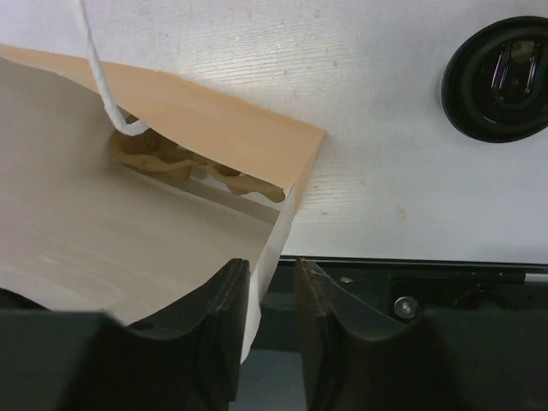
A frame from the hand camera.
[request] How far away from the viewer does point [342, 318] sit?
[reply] About 76 millimeters.
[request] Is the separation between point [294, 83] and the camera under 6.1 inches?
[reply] Nope.
